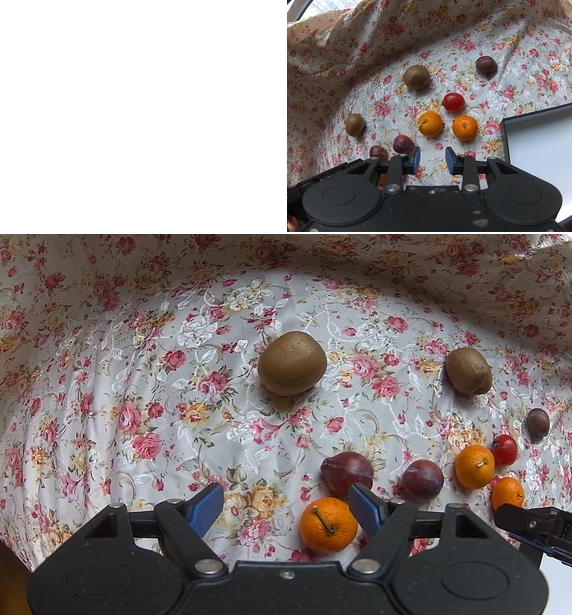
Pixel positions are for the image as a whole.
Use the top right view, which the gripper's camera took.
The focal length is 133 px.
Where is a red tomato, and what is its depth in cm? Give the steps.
Position in the image: (454, 102)
Opposite edges: (443, 99), (464, 105)
Size in the image = √((464 − 443)² + (105 − 99)²) = 22 px
Actual size ≈ 3.8 cm
Depth = focal length × actual size / size in the image = 133 × 3.8 / 22 = 23.0 cm
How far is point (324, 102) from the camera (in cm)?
37.7
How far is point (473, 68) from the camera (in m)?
0.246
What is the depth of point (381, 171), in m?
0.084
